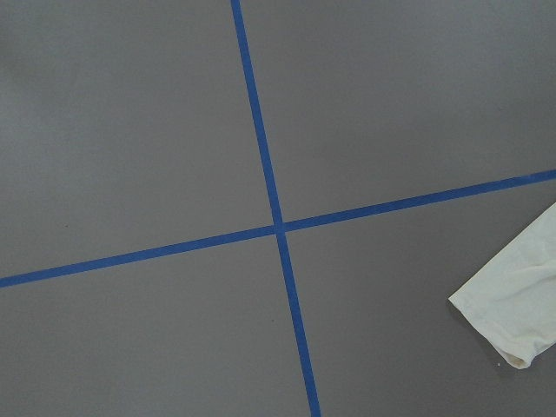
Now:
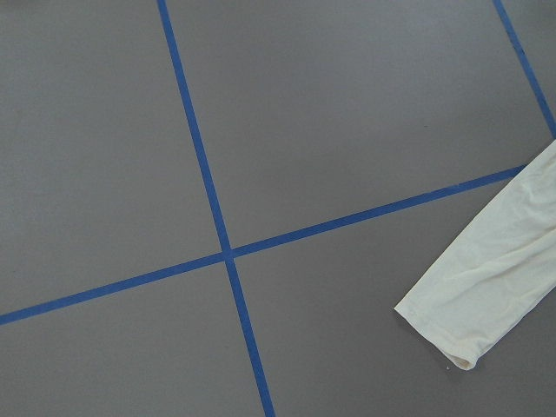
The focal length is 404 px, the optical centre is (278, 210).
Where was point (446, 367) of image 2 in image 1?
[498, 364]
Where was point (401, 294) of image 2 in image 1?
[457, 285]
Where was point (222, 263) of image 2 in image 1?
[273, 236]
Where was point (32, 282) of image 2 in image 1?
[83, 239]
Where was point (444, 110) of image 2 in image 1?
[522, 94]
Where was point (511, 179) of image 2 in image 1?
out of view
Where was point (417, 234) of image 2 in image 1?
[480, 223]
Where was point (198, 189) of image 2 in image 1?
[253, 158]
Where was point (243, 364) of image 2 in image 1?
[288, 339]
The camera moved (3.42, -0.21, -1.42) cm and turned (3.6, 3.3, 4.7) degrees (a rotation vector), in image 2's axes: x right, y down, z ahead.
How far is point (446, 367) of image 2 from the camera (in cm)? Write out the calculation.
In image 1: (498, 364)
Lens distortion: small
With the camera's turn undone = (498, 364) rotated by (-3.6, -3.3, -4.7) degrees = (486, 371)
Parallax in x = 486 - 446 = 40 px
Pixels from centre = 486 - 278 = 208 px
Depth = (focal length · move right - pixels from centre · move ahead) / parallax = (404 · 3.42 - 208 · (-1.42)) / 40 = (1381.68 - (-295.36)) / 40 = 1677.04 / 40 = 41.9 cm
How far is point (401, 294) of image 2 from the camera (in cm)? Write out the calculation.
In image 1: (457, 285)
Lens distortion: small
With the camera's turn undone = (457, 285) rotated by (-3.6, -3.3, -4.7) degrees = (438, 296)
Parallax in x = 438 - 401 = 37 px
Pixels from centre = 438 - 278 = 160 px
Depth = (focal length · move right - pixels from centre · move ahead) / parallax = (404 · 3.42 - 160 · (-1.42)) / 37 = (1381.68 - (-227.2)) / 37 = 1608.88 / 37 = 43.5 cm
